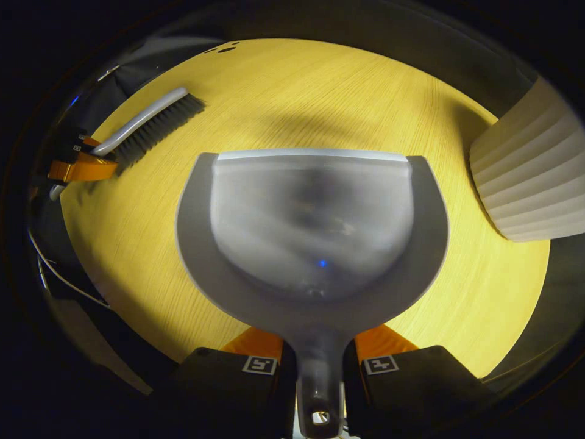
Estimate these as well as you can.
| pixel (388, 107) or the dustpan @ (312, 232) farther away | Pixel (388, 107) |
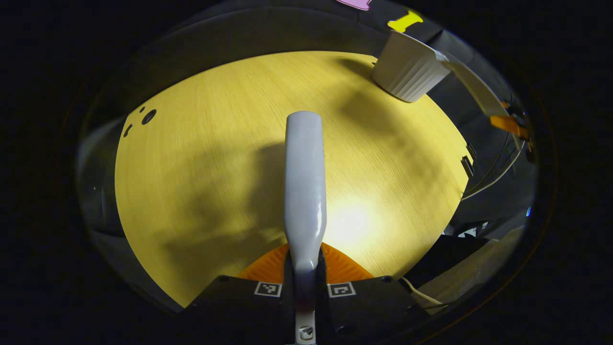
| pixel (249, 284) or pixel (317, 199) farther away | Pixel (317, 199) |
